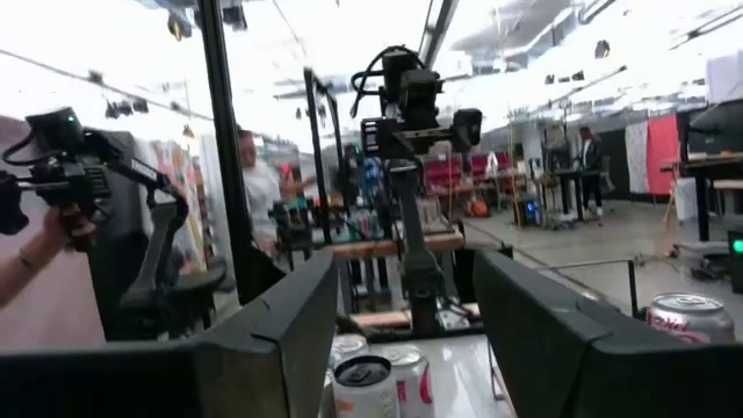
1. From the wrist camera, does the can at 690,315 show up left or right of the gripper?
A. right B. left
A
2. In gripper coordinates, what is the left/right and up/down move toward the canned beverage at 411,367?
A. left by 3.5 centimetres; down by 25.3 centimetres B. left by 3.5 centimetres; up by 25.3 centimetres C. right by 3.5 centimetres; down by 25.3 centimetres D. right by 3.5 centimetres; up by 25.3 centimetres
C
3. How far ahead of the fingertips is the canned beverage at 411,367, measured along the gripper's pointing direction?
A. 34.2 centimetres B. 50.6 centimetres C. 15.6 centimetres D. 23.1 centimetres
D
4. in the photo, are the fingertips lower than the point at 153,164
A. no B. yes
B
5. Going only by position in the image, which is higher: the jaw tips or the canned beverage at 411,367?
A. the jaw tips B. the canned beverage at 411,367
A
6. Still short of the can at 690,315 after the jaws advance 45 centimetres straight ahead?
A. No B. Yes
A
